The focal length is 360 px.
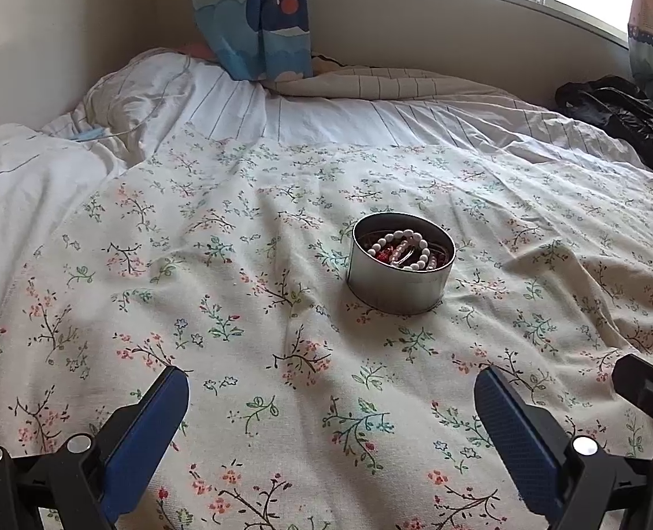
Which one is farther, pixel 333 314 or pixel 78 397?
pixel 333 314

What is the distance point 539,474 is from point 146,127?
70.1cm

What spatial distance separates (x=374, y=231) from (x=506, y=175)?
34.0 cm

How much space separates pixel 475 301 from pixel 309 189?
0.27m

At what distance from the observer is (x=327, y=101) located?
88.2cm

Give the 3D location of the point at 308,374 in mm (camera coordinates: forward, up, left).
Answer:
(239, -76, 12)

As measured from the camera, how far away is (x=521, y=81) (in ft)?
3.36

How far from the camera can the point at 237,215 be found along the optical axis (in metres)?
0.42

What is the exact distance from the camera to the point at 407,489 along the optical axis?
0.511ft

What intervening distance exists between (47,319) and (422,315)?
0.33 metres

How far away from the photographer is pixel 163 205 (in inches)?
16.87

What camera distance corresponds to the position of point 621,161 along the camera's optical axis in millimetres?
693

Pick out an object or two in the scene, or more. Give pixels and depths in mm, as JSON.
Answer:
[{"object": "floral cloth", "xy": [309, 413], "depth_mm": 218}]

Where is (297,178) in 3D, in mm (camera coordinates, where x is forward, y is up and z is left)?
(529, 132, 43)

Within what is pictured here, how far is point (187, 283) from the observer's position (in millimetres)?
301

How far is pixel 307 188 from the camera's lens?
48.6 cm

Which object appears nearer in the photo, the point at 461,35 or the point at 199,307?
the point at 199,307

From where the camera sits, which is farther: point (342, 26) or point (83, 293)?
point (342, 26)
